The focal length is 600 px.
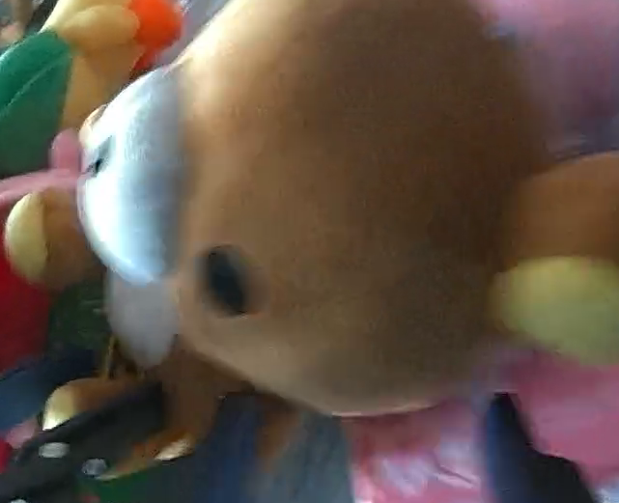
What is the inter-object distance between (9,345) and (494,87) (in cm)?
19.3

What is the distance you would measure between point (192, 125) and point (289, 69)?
0.024m

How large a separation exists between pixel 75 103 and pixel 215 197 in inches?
10.01

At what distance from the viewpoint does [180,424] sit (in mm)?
160

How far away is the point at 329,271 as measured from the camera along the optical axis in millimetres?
108

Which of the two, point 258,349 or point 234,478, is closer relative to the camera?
point 234,478

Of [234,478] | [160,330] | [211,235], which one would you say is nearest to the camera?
[234,478]

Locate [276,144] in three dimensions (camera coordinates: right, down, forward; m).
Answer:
(-0.006, -0.020, 0.108)

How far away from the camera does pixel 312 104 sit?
0.346 ft

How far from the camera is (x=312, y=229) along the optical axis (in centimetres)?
10.7

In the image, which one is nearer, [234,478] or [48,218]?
[234,478]

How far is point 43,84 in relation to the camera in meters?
0.311

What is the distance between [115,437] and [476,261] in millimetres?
107

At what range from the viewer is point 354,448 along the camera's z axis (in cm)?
16.0

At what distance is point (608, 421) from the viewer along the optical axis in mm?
132

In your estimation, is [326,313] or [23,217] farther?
[23,217]

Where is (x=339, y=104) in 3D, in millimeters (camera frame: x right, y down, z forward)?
(5, -26, 105)

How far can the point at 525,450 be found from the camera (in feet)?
0.303

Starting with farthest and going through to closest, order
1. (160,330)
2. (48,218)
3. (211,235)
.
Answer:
(48,218), (160,330), (211,235)

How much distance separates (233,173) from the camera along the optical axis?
11.2cm

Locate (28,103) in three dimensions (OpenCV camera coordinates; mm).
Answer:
(-163, -83, 307)

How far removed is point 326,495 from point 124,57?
11.32 inches

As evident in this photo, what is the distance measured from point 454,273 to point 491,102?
33 millimetres
